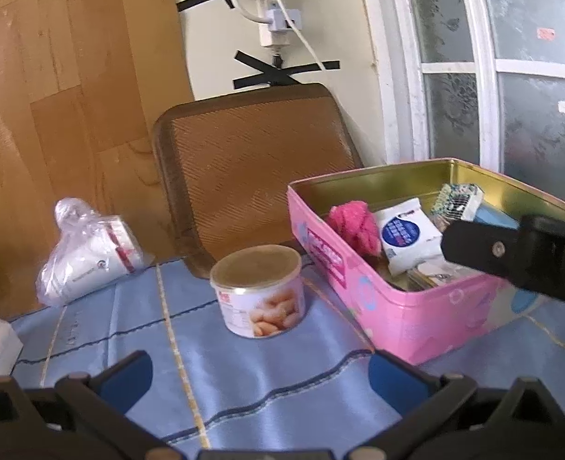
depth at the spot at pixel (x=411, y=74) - 673 mm
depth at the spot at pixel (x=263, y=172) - 584 mm
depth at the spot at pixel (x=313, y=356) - 271 mm
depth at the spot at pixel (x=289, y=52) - 602 mm
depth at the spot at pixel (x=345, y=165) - 659 mm
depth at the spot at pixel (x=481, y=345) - 246 mm
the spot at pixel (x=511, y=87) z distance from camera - 460 mm
